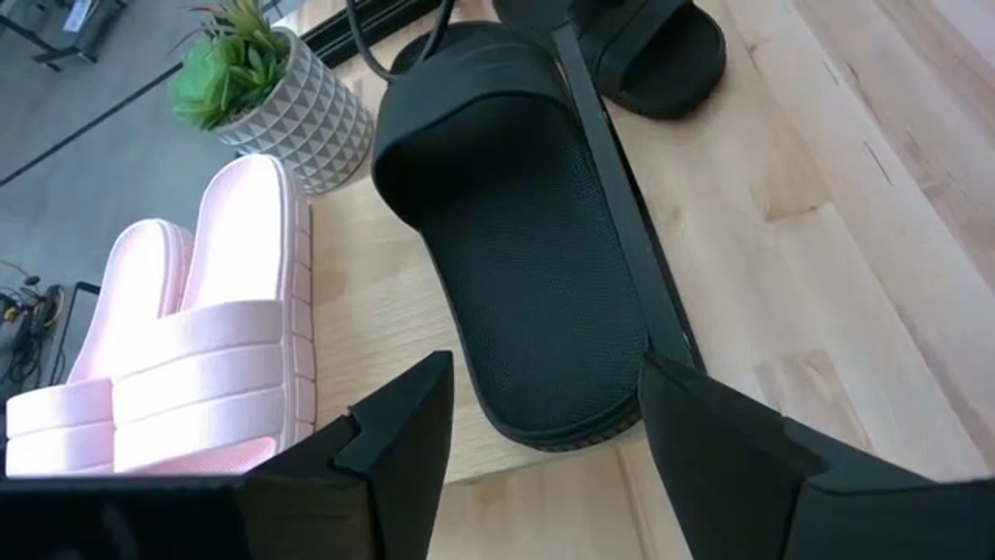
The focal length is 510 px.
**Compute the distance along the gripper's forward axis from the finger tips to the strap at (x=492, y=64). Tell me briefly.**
6.5 in forward.

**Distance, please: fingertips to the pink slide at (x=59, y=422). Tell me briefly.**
Around 11.6 in, I'd say.

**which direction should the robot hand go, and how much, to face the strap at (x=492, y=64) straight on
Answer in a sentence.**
Move the gripper 0.6 in to the left and 2.8 in up.

